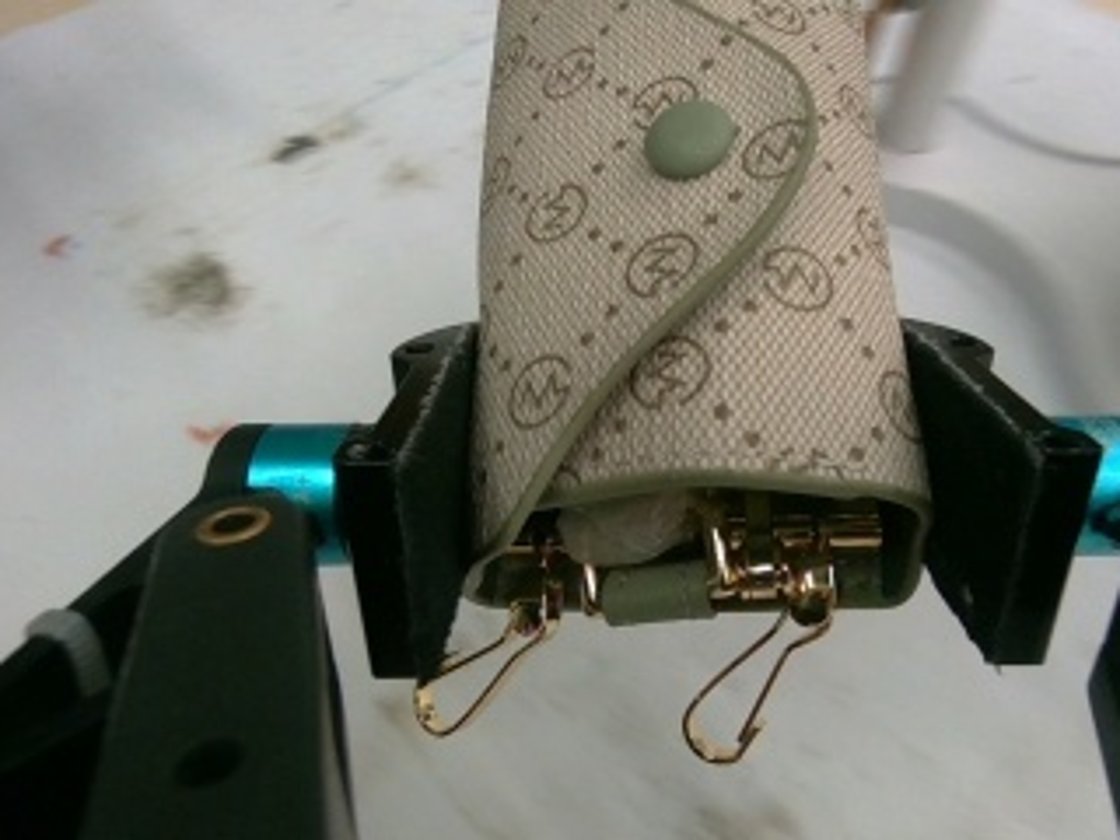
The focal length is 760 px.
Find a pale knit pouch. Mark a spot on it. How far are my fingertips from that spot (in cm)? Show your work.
Where the fingertips would meet: pixel (682, 463), depth ~ 11.2 cm
Pale knit pouch: pixel (691, 362), depth ~ 8.7 cm
Ahead = object depth - fingertip depth = 8.7 - 11.2 = -2.5 cm
Right of the fingertips ~ -0.1 cm
Down from the fingertips ~ -1.3 cm
Distance = sqrt(ahead**2 + right**2 + down**2) = sqrt((-2.5)**2 + (-0.1)**2 + (-1.3)**2) = 2.8 cm
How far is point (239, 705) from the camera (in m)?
0.052
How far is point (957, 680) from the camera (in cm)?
16.7
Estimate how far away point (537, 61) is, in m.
0.109
